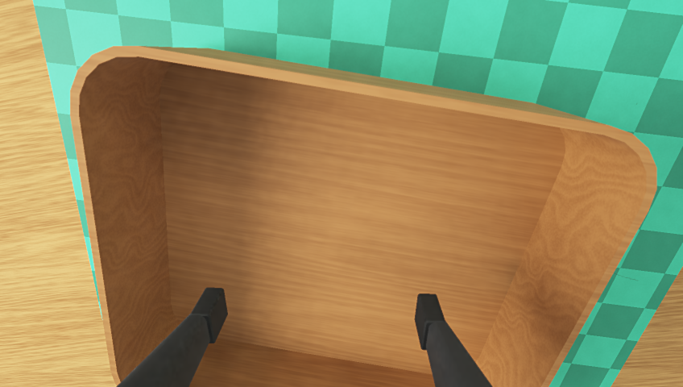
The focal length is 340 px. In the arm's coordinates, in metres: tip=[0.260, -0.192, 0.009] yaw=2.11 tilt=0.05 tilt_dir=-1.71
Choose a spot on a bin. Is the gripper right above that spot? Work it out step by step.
Bin: pixel (343, 217)
Where the gripper would land: (331, 242)
Error right in the picture: about 0.006 m
Error up in the picture: about 0.015 m
Picture right, in the arm's axes = (cos(yaw), sin(yaw)) = (cos(2.11), sin(2.11)) = (-0.513, 0.858)
Picture up, in the arm's axes = (-sin(yaw), cos(yaw)) = (-0.858, -0.513)
Move = error right * picture right + error up * picture up = 0.006 * (-0.513, 0.858) + 0.015 * (-0.858, -0.513) = (-0.016, -0.003) m
New position = tip + move = (0.260, -0.192) + (-0.016, -0.003) = (0.244, -0.195) m
Length of the move = sqrt((-0.016)^2 + (-0.003)^2) = 0.016 m
Lined up (within 0.02 m)? 0.016 < 0.02, so yes
